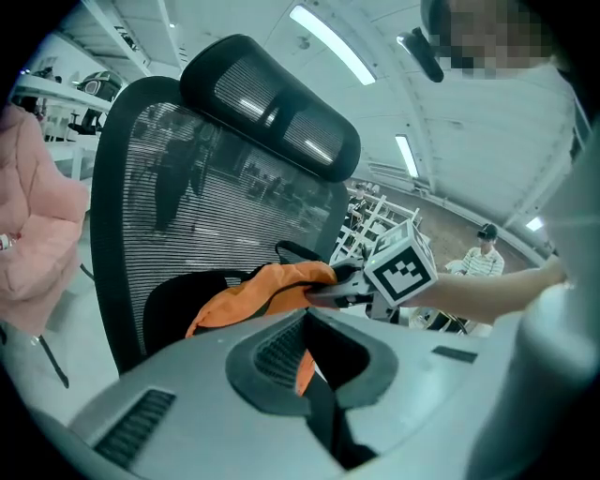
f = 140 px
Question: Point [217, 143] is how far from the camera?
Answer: That's 187 millimeters.

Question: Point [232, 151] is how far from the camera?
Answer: That's 208 millimeters.

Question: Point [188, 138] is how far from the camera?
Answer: That's 153 millimeters.

